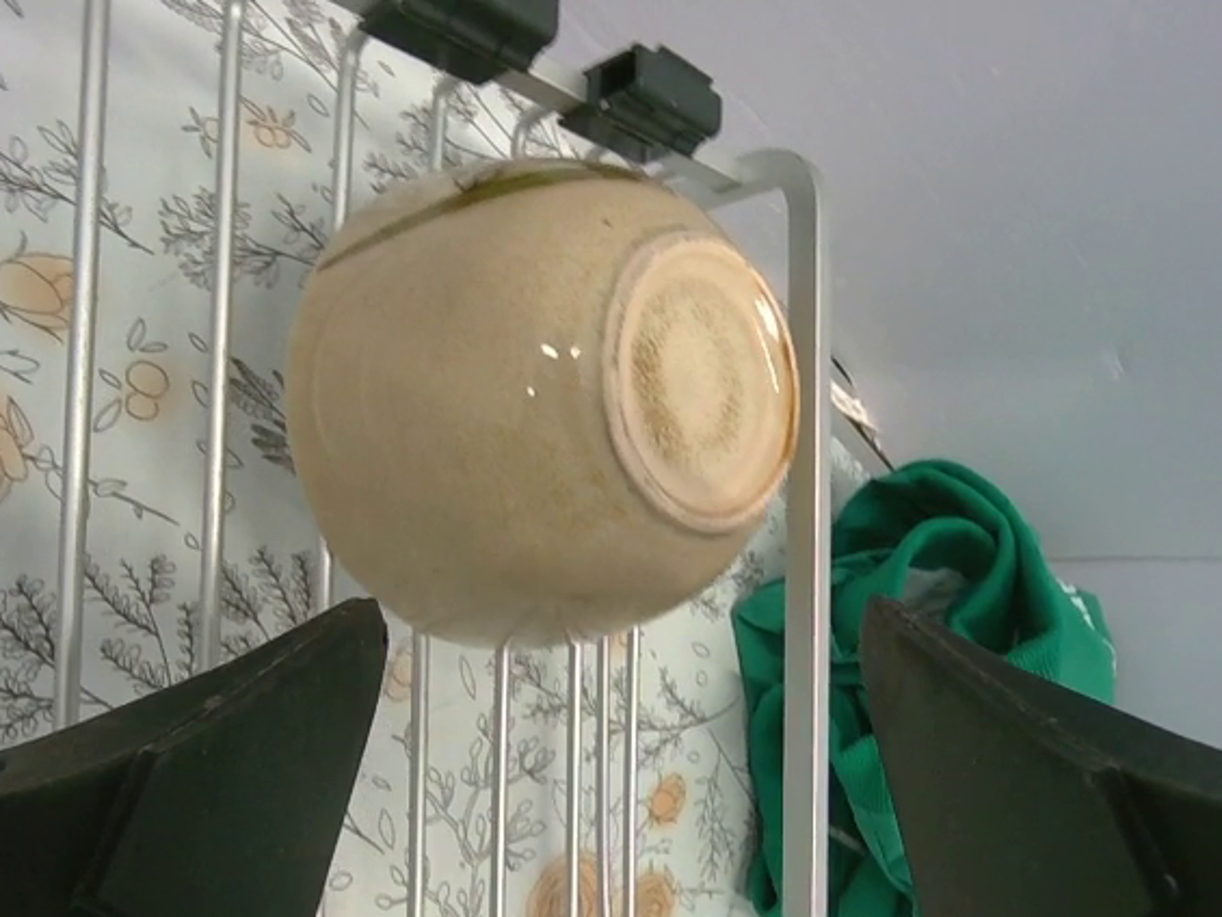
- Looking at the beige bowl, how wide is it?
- Approx. 10.3 centimeters.
